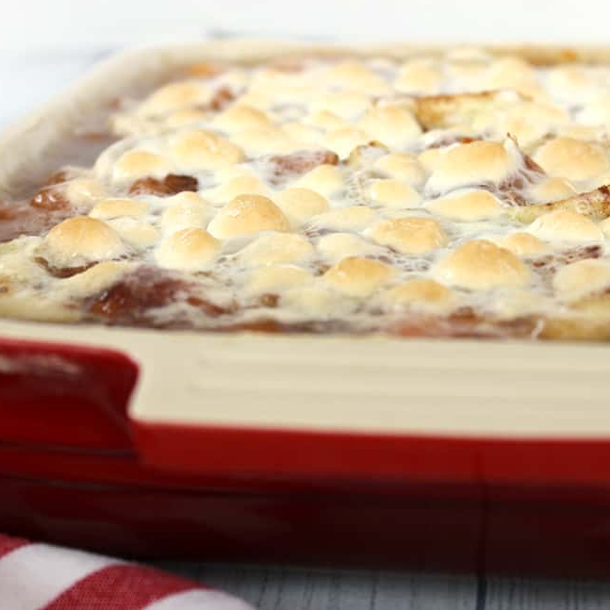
does the toasted marshmallow at (482, 267) sit further than 0.7 metres away from the lens
Write 1 for yes and 0 for no.
Answer:
0
does the casserole dish handle at (439, 411) sit further than 0.6 metres away from the lens
Write 1 for yes and 0 for no.
Answer:
0
does the surface at (511, 354) sit further than 0.2 metres away from the lens
Write 1 for yes and 0 for no.
Answer:
1
does the surface at (514, 222) sit further than 1 metre away from the lens
Write 1 for yes and 0 for no.
Answer:
0
